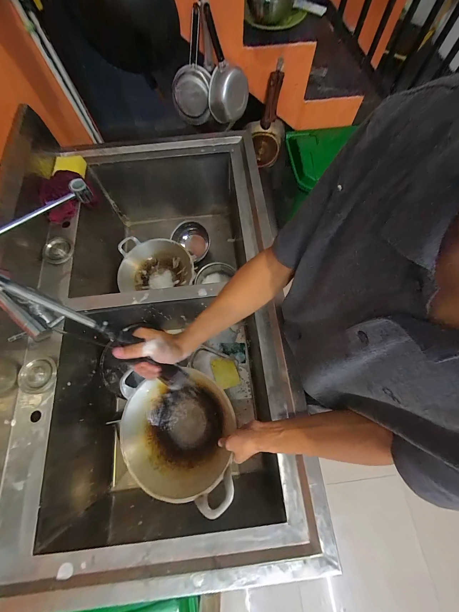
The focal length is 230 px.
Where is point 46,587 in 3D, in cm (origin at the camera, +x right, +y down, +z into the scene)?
(-34.0, 52.5, 43.0)

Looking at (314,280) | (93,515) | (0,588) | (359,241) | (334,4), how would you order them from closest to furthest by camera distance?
(359,241) → (314,280) → (0,588) → (93,515) → (334,4)

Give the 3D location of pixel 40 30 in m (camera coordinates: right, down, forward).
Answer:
(-0.630, -0.920, 0.771)

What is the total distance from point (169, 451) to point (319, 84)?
164.6cm

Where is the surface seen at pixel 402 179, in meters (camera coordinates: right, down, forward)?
(0.158, -0.116, 0.212)

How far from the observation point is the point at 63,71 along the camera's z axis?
33.77 inches

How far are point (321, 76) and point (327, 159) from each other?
34.4 centimetres

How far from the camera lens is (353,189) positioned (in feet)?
0.81

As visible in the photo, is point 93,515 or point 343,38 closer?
point 93,515

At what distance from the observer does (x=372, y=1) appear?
0.90 m

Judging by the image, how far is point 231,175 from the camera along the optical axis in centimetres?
92.5

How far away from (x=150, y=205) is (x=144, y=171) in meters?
0.17

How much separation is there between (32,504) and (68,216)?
739 millimetres

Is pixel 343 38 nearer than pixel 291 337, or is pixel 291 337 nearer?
pixel 291 337

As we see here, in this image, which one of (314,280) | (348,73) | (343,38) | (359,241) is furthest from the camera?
(348,73)

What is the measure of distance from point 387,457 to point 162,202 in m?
1.10

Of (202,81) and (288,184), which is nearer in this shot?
(202,81)

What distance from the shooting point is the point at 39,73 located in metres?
0.79

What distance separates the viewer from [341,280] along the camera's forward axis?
277 millimetres

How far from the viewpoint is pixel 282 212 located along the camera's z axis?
1.46 meters

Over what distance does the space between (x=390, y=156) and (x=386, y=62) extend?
1509 millimetres

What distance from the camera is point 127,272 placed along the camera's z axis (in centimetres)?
94.7

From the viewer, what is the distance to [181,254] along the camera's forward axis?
3.084 ft
